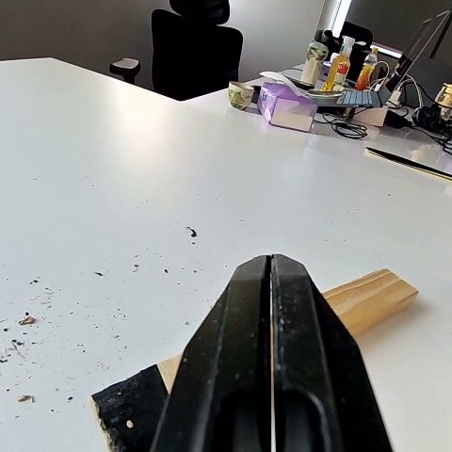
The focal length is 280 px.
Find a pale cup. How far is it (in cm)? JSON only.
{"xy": [241, 94], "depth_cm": 60.2}
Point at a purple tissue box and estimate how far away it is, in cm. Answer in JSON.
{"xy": [286, 105], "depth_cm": 57.9}
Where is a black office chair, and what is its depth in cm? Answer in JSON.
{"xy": [192, 42], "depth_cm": 146.1}
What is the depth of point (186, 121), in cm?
48.9
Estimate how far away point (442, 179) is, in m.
0.613
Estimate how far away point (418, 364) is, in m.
0.202
